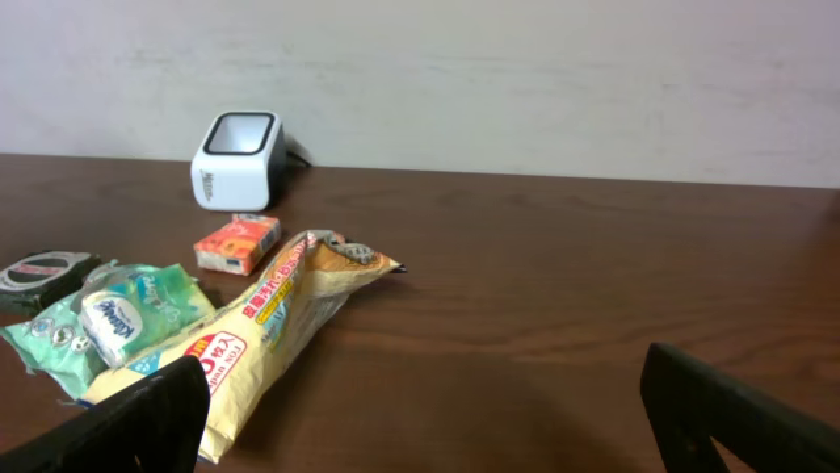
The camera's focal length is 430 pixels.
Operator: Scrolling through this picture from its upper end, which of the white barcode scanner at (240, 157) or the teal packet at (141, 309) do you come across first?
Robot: the white barcode scanner
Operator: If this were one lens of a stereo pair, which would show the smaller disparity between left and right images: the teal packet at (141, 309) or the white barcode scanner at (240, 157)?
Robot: the white barcode scanner
